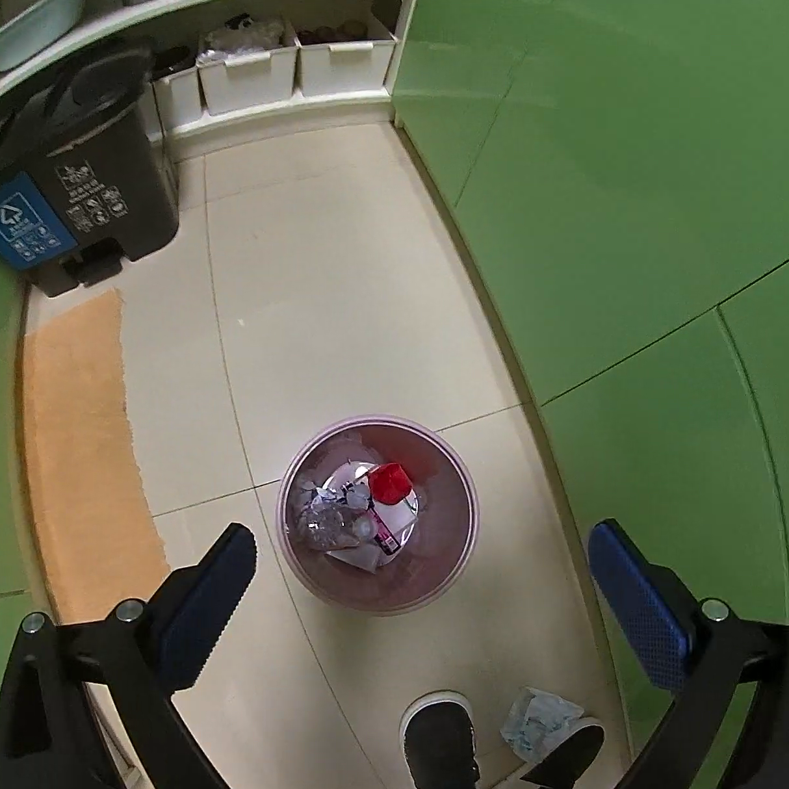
Operator: For the black shoe and the round pink plastic wastebasket, which is farther from the camera?
Robot: Of the black shoe and the round pink plastic wastebasket, the one sitting further away is the black shoe.
Operator: What width must the gripper clear to close on the red cap (inches)?
Robot: The red cap is roughly 2.4 inches across.
Operator: Determine the distance from the red cap located at [392, 483] to the round pink plastic wastebasket located at [303, 566]. Measure in inches.
Robot: The red cap and the round pink plastic wastebasket sit about 7.9 inches from each other.
